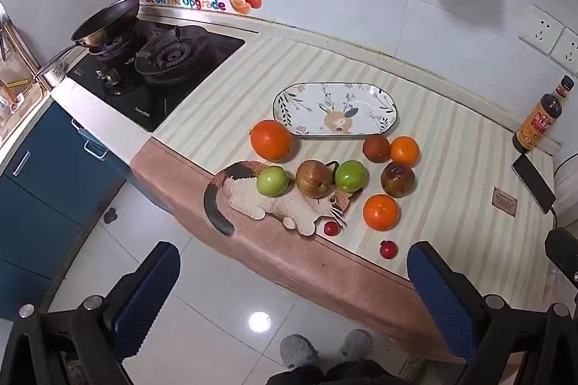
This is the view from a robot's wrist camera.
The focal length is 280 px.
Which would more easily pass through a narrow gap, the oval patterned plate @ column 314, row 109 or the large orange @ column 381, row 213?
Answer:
The large orange.
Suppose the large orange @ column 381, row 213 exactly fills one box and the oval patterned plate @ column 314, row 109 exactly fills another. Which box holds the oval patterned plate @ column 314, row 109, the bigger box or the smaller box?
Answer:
The bigger box.
